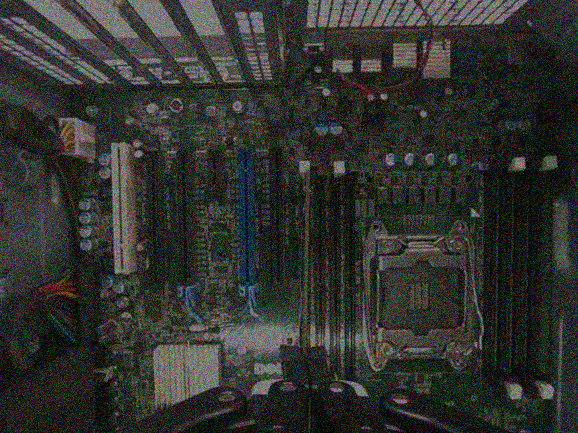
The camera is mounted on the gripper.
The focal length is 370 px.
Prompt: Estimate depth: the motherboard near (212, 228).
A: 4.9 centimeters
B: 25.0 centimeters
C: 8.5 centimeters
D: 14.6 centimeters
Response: B

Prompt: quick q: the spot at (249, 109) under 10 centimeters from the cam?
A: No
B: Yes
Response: A

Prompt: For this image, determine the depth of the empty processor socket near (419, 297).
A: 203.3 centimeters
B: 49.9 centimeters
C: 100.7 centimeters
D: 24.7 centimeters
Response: D

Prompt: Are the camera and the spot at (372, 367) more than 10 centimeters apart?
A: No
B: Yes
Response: B

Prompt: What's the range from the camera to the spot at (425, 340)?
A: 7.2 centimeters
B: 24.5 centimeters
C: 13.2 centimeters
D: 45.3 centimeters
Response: B

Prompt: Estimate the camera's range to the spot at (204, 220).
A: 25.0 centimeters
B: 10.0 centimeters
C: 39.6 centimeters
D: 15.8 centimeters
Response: A

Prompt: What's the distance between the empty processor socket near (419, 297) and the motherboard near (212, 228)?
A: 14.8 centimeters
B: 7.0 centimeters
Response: A

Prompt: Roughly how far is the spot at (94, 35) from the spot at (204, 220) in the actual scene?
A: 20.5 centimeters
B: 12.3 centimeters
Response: B

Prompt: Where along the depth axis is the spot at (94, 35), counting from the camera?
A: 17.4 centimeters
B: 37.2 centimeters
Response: A

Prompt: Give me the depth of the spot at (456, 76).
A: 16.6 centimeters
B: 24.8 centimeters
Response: B

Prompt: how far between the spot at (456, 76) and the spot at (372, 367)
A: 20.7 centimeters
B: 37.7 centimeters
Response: A

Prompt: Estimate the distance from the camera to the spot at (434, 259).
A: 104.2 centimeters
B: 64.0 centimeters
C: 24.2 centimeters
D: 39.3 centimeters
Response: C

